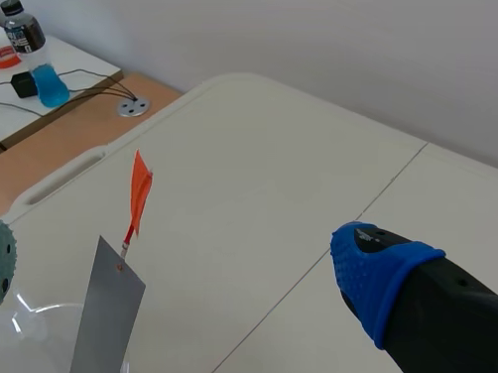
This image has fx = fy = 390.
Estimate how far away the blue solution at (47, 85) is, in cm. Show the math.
Actual span ≈ 6.0 cm
Edge pixels: (38, 91), (61, 79)
Span in pixels = √((61 − 38)² + (91 − 79)²) = 26 px
Depth = focal length × actual span ÷ span in pixels = 390 × 6.0 ÷ 26 = 90.0 cm
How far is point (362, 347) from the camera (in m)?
0.277
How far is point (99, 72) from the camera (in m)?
0.987
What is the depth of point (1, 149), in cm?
85.3
